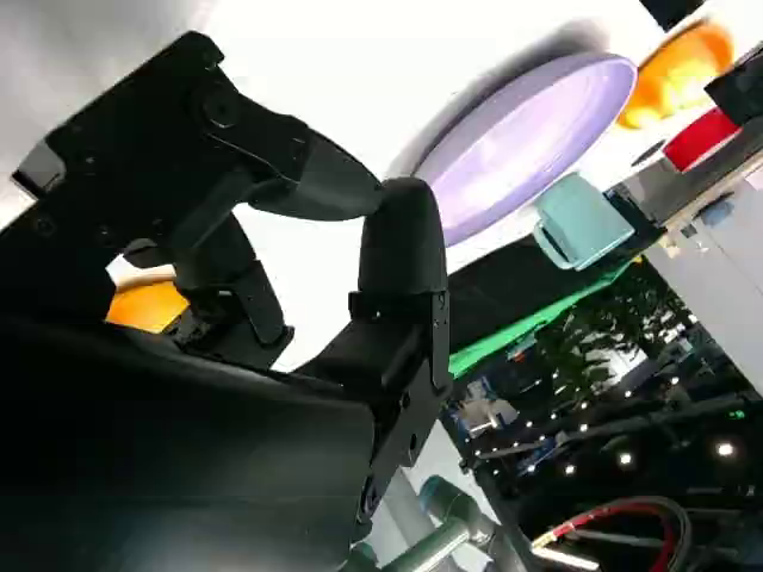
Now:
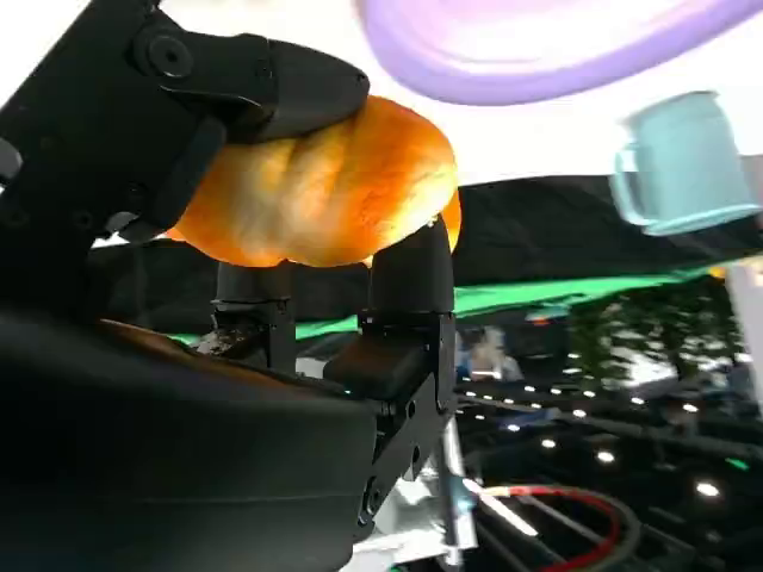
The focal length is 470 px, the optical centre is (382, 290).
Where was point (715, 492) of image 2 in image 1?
[731, 449]
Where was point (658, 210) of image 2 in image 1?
[576, 254]
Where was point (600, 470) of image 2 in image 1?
[625, 474]
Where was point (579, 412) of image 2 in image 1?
[583, 427]
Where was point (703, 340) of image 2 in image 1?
[655, 315]
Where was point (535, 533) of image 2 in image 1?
[596, 565]
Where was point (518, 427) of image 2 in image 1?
[533, 466]
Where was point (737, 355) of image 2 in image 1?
[687, 318]
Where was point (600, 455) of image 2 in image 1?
[620, 460]
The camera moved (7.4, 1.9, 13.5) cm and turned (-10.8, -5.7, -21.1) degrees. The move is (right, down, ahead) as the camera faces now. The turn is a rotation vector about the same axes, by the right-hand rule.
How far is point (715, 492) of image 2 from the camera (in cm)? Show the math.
In image 1: (731, 449)
Lens distortion: small
With the camera's turn undone = (731, 449) rotated by (10.8, 5.7, 21.1) degrees = (712, 486)
Disparity in y = 486 - 492 = -6 px, too small to triangulate
Depth by eye ~ 394.0 cm
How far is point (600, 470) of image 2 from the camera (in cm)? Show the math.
In image 1: (625, 474)
Lens distortion: small
With the camera's turn undone = (625, 474) rotated by (10.8, 5.7, 21.1) degrees = (600, 466)
Disparity in y = 466 - 470 = -4 px, too small to triangulate
Depth by eye ~ 477.3 cm
